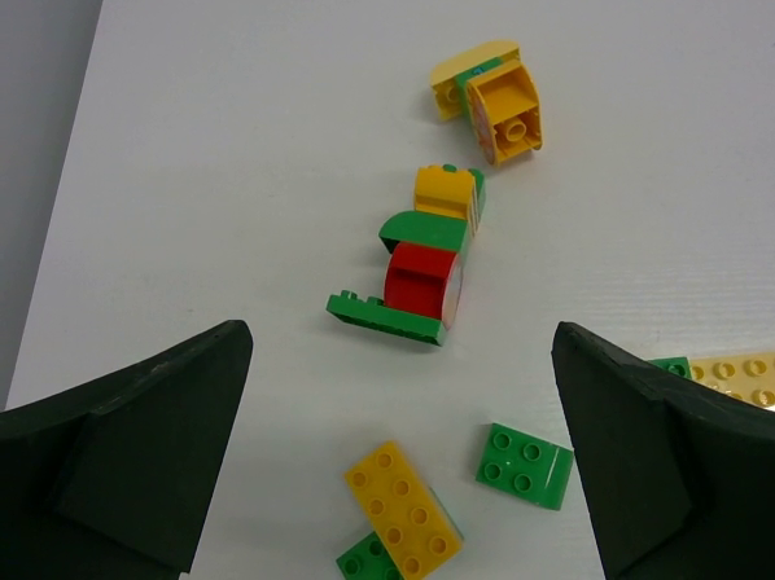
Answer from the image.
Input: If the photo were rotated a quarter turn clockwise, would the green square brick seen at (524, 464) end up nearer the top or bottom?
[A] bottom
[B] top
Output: A
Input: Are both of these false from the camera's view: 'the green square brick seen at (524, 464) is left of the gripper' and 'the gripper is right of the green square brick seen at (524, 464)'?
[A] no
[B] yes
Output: B
